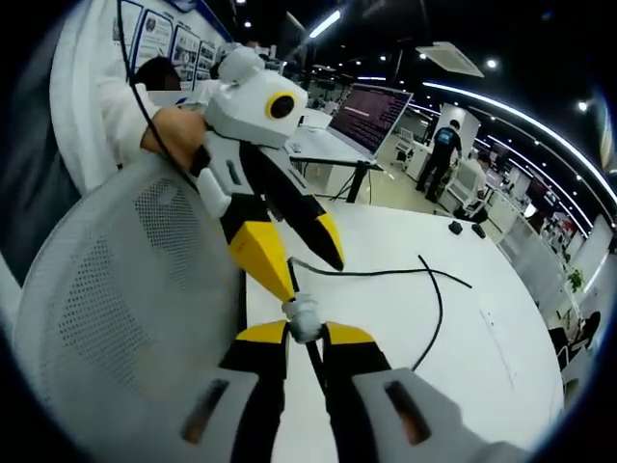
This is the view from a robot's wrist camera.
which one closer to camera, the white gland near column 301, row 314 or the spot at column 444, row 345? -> white gland near column 301, row 314
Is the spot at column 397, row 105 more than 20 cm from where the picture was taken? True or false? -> True
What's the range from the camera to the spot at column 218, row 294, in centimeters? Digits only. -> 26.6
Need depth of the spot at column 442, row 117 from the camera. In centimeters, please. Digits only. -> 424.9
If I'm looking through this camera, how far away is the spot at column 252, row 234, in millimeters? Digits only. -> 115
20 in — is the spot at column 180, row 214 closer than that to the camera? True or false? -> True
